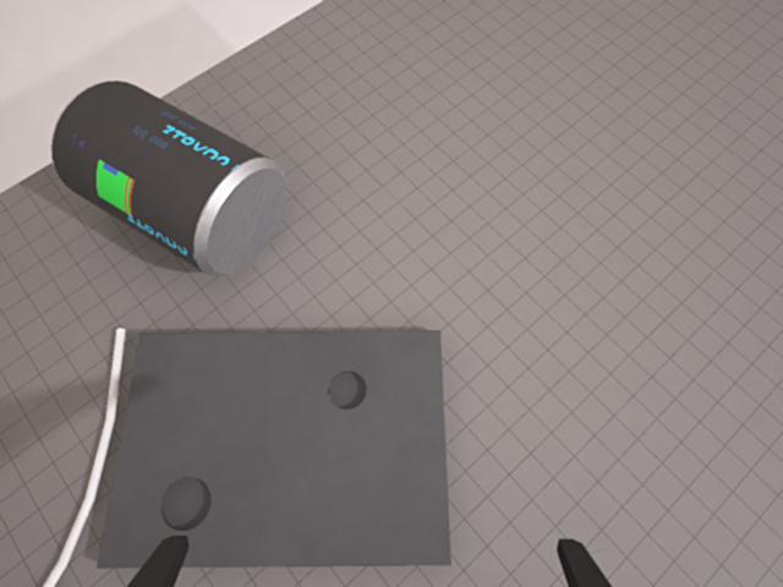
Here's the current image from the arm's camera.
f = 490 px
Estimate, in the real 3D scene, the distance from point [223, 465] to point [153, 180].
6 inches
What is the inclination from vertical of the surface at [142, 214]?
31 degrees
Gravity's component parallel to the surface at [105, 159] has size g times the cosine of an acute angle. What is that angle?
59 degrees
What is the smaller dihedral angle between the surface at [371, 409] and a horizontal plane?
0 degrees
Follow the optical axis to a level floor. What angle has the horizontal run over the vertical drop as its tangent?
21 degrees
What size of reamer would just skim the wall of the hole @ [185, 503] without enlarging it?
1 inch
